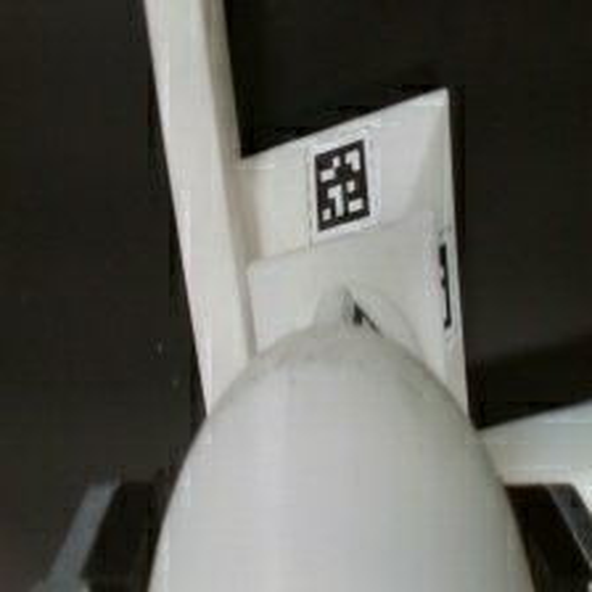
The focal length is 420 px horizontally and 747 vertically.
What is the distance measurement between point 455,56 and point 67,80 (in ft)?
0.55

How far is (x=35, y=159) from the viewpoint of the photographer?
196 millimetres

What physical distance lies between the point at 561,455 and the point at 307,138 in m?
0.12

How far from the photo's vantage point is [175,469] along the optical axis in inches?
8.39

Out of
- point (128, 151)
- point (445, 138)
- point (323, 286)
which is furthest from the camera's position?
point (128, 151)

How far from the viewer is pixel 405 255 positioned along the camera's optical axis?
11.9 cm

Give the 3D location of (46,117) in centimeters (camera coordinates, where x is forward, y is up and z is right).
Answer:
(19.2, 4.5, -11.7)

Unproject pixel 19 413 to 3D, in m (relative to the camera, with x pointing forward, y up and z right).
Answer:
(0.218, -0.036, -0.146)

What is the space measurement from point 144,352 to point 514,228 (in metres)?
0.17

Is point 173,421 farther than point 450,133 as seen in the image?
Yes

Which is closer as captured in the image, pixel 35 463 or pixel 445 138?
pixel 445 138

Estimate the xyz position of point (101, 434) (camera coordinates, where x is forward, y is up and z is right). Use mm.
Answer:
(215, -41, -102)

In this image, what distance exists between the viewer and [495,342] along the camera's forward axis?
185 millimetres

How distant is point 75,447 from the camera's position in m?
0.22

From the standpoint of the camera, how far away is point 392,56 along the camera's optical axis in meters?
0.17

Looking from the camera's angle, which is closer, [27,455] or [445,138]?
[445,138]

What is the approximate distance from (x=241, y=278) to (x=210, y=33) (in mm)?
54

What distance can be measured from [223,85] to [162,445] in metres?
0.11

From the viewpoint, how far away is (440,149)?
0.532 ft

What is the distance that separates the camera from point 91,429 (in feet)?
0.70

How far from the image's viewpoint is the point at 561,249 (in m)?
0.18

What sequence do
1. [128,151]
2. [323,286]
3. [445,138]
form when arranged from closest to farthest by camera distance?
[323,286] < [445,138] < [128,151]

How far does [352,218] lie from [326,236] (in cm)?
1.1
